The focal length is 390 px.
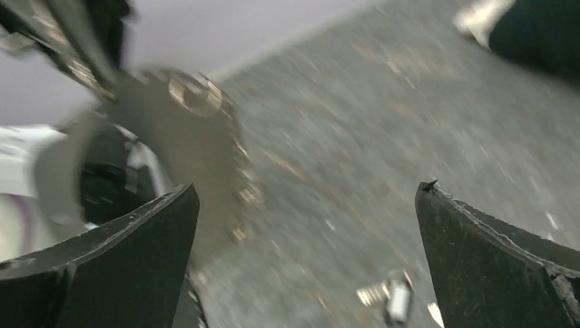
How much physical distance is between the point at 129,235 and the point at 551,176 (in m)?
0.448

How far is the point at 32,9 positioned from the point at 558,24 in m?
0.486

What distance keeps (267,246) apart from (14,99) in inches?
20.14

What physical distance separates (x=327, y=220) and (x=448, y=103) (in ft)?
0.771

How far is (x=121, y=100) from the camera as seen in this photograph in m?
0.201

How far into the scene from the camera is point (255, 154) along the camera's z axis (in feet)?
1.772

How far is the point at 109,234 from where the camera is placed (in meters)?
0.096

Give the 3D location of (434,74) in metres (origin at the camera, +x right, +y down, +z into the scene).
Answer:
(0.213, -0.131, 0.555)

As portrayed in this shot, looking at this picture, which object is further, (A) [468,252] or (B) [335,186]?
(B) [335,186]

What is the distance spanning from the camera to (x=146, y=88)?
20.2cm

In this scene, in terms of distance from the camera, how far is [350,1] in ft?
2.584

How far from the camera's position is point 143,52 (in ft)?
2.249

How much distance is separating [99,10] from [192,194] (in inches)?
5.65

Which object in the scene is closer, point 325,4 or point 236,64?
point 236,64

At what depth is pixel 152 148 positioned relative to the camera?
0.213m

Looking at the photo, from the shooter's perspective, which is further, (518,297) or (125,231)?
(125,231)

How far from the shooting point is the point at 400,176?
17.97 inches

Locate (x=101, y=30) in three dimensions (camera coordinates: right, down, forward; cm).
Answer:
(-10.5, -7.5, 21.9)

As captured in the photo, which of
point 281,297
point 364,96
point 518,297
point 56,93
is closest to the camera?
point 518,297

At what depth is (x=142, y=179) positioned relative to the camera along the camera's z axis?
8.62 inches

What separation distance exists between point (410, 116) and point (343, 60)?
0.573 feet

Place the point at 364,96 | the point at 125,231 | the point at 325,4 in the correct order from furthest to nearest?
the point at 325,4
the point at 364,96
the point at 125,231

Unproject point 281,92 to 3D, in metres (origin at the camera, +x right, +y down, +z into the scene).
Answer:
(-0.014, -0.114, 0.616)
